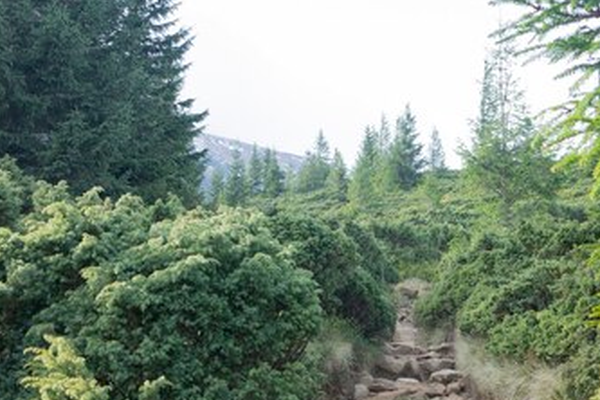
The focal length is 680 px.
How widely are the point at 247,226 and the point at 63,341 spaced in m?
2.02

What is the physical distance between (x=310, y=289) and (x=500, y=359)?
15.5ft

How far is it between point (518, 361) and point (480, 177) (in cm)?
1090

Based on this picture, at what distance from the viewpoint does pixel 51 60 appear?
14087mm

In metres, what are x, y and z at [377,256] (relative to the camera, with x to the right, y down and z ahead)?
(1.83, 1.33, 15.75)

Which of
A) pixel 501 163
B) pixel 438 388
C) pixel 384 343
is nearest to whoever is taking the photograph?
pixel 438 388

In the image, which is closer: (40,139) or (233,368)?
(233,368)

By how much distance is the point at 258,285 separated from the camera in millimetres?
5023

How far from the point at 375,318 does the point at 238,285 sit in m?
7.09

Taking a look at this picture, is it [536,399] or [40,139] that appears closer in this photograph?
[536,399]

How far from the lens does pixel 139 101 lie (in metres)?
18.0

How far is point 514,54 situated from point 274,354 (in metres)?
2.87

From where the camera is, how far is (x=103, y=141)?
13556 millimetres

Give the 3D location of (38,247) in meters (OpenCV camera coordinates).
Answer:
(-1.96, 0.37, 5.45)

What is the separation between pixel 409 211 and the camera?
31.9 m

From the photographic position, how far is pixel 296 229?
1128cm

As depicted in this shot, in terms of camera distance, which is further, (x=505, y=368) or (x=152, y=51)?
(x=152, y=51)

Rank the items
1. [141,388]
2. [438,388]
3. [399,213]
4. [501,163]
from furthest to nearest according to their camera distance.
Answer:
[399,213] > [501,163] > [438,388] > [141,388]

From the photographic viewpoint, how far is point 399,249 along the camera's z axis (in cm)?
2326

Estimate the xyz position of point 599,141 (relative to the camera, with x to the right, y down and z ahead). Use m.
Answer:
(1.06, -0.21, 2.31)

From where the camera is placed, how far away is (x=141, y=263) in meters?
5.11

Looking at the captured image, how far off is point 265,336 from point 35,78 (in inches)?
433

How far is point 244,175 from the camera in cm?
5892
